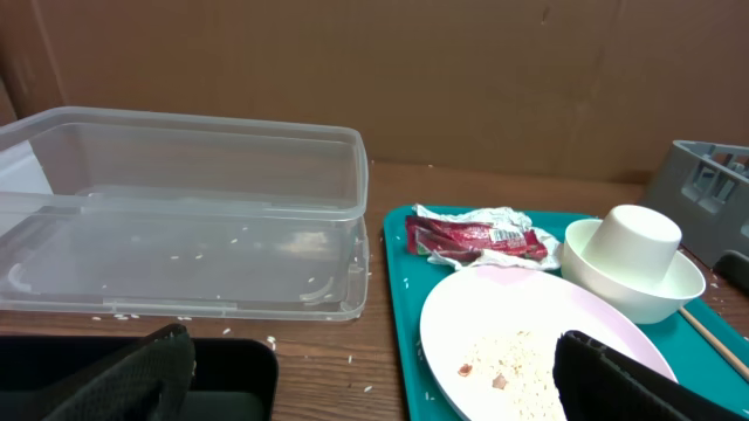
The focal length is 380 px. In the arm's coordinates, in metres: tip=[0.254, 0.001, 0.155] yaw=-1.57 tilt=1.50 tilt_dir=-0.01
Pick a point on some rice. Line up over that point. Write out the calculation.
Rice: at (508, 360)
Spot straight below the gripper: below the image
Error right in the image ~ 0.121 m
Error up in the image ~ 0.127 m
Image right, in the arm's axes = (cos(yaw), sin(yaw)) = (cos(-1.57), sin(-1.57)) = (0.001, -1.000)
Image up, in the arm's axes = (-sin(yaw), cos(yaw)) = (1.000, 0.001)
Move = error right * image right + error up * image up = 0.121 * (0.001, -1.000) + 0.127 * (1.000, 0.001) = (0.127, -0.121) m
Target = tip + move = (0.254, 0.001) + (0.127, -0.121) = (0.381, -0.120) m
Length of the move = sqrt(0.127**2 + (-0.121)**2) = 0.175 m
Lined up before moving (within 0.02 m)? 0.175 >= 0.02, so no
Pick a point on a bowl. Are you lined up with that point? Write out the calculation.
Bowl: at (646, 304)
Spot straight below the gripper: below the image
Error right in the image ~ 0.245 m
Error up in the image ~ 0.169 m
Image right, in the arm's axes = (cos(yaw), sin(yaw)) = (cos(-1.57), sin(-1.57)) = (0.001, -1.000)
Image up, in the arm's axes = (-sin(yaw), cos(yaw)) = (1.000, 0.001)
Move = error right * image right + error up * image up = 0.245 * (0.001, -1.000) + 0.169 * (1.000, 0.001) = (0.169, -0.245) m
Target = tip + move = (0.254, 0.001) + (0.169, -0.245) = (0.423, -0.244) m
Length of the move = sqrt(0.169**2 + (-0.245)**2) = 0.298 m
Lined up (within 0.02 m)? 0.298 >= 0.02, so no
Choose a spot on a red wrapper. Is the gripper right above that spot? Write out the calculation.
Red wrapper: at (459, 240)
Spot straight below the gripper: below the image
Error right in the image ~ 0.099 m
Error up in the image ~ 0.246 m
Image right, in the arm's axes = (cos(yaw), sin(yaw)) = (cos(-1.57), sin(-1.57)) = (0.001, -1.000)
Image up, in the arm's axes = (-sin(yaw), cos(yaw)) = (1.000, 0.001)
Move = error right * image right + error up * image up = 0.099 * (0.001, -1.000) + 0.246 * (1.000, 0.001) = (0.246, -0.099) m
Target = tip + move = (0.254, 0.001) + (0.246, -0.099) = (0.500, -0.098) m
Length of the move = sqrt(0.246**2 + (-0.099)**2) = 0.265 m
Lined up (within 0.02 m)? 0.265 >= 0.02, so no
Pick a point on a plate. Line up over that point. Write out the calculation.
Plate: at (489, 302)
Spot straight below the gripper: below the image
Error right in the image ~ 0.120 m
Error up in the image ~ 0.184 m
Image right, in the arm's axes = (cos(yaw), sin(yaw)) = (cos(-1.57), sin(-1.57)) = (0.001, -1.000)
Image up, in the arm's axes = (-sin(yaw), cos(yaw)) = (1.000, 0.001)
Move = error right * image right + error up * image up = 0.120 * (0.001, -1.000) + 0.184 * (1.000, 0.001) = (0.184, -0.120) m
Target = tip + move = (0.254, 0.001) + (0.184, -0.120) = (0.438, -0.119) m
Length of the move = sqrt(0.184**2 + (-0.120)**2) = 0.220 m
Lined up before moving (within 0.02 m)? 0.220 >= 0.02, so no
